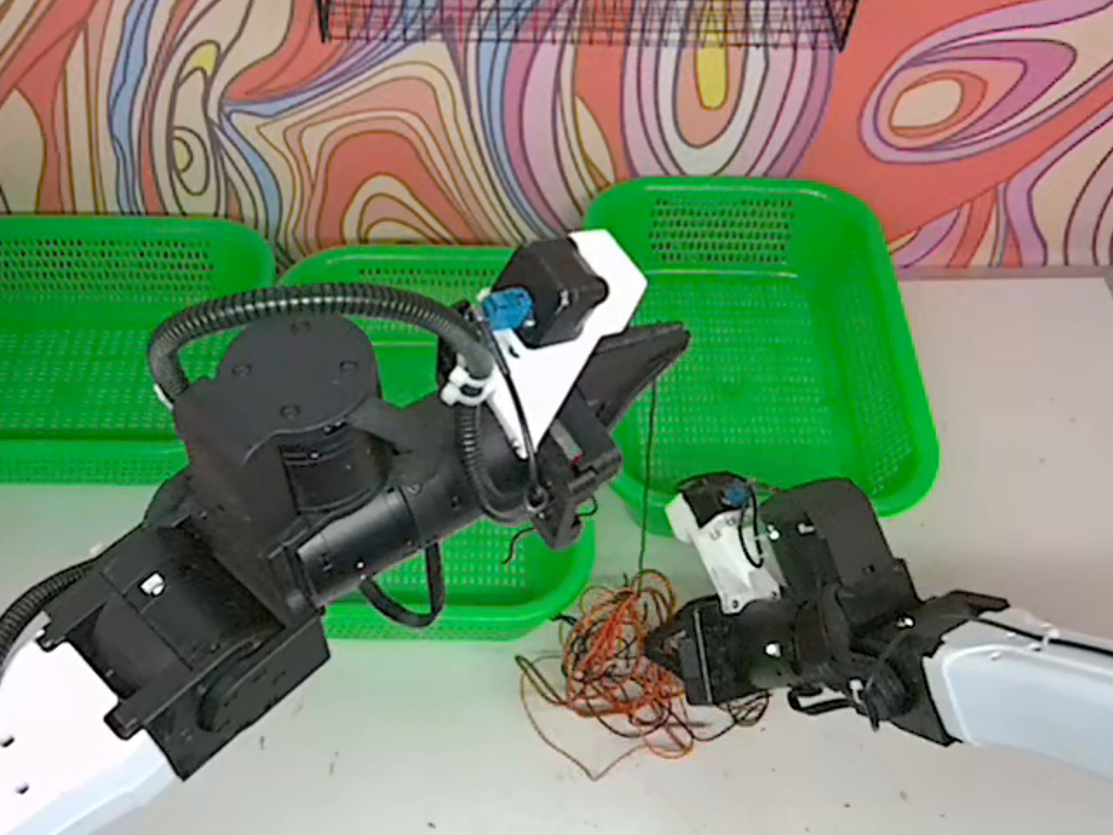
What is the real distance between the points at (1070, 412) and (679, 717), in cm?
48.6
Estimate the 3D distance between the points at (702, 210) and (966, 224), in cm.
27.4
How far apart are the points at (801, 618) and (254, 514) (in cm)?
44.7
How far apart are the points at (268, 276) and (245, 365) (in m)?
0.672
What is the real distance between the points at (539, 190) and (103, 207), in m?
0.416
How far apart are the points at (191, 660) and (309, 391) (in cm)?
10.8
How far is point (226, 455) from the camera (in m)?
0.429
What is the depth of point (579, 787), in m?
0.906
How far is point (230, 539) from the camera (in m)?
0.488
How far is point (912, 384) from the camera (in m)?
1.038
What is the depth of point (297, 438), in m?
0.434
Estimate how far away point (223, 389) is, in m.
0.448
